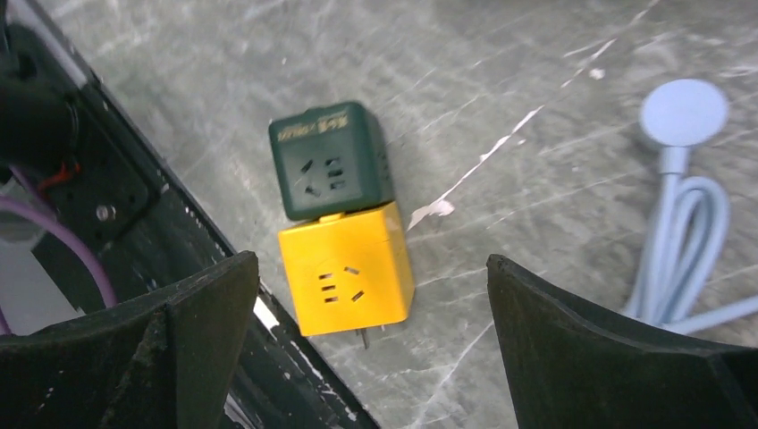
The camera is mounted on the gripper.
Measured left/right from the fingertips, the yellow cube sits 0.6 inches to the left.
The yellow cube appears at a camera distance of 7.8 inches.
